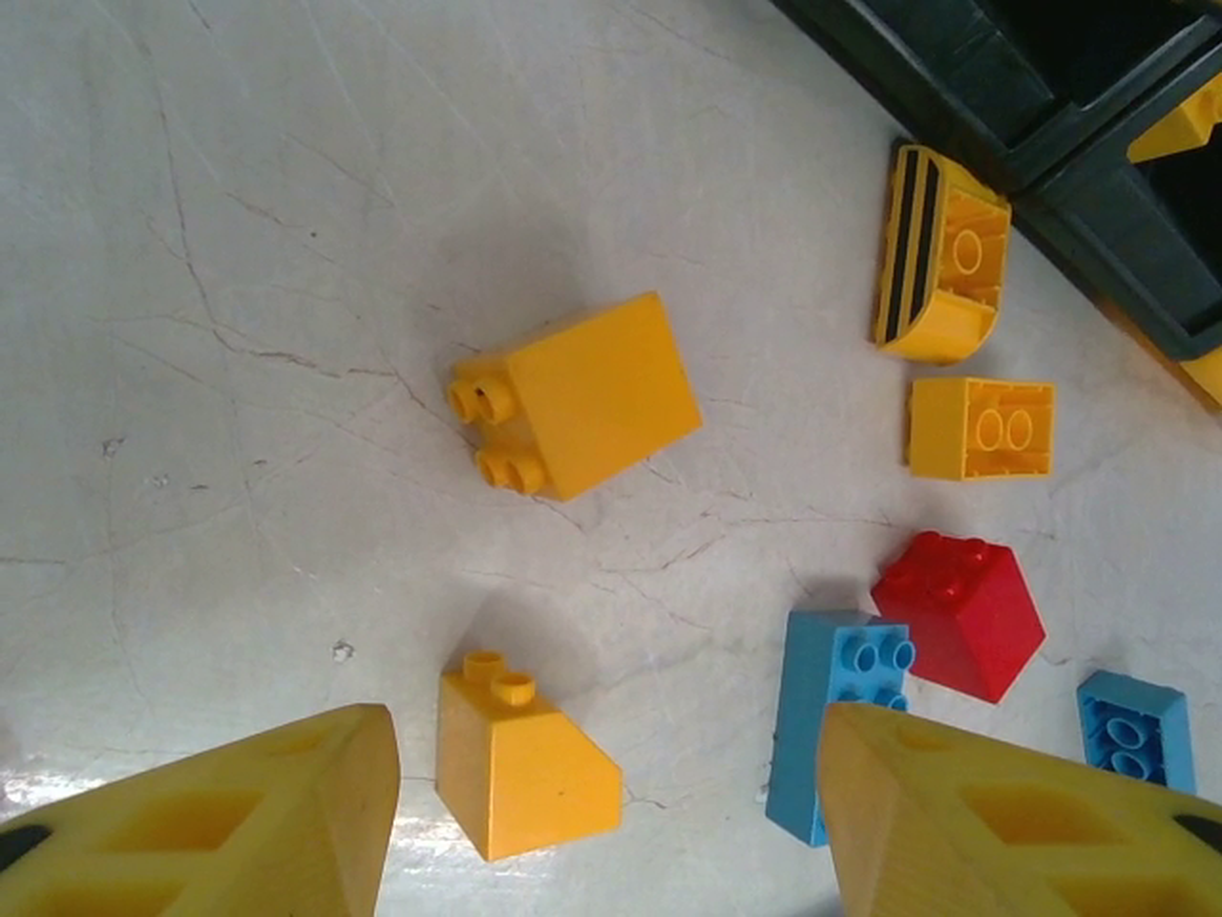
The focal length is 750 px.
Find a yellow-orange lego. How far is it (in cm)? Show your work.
Pixel: (592, 396)
Edges: (483, 442), (681, 366)
Apparent span = √((681 - 483)² + (442 - 366)²) = 212 px
Real span ≈ 4.6 cm
Depth = focal length · real span / apparent span = 750 · 4.6 / 212 = 16.3 cm
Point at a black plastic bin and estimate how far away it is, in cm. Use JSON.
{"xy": [1131, 230], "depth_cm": 23.6}
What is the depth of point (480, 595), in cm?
17.6
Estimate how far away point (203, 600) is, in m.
0.147
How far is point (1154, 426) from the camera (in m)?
0.328
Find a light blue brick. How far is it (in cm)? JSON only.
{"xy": [842, 658], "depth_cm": 21.1}
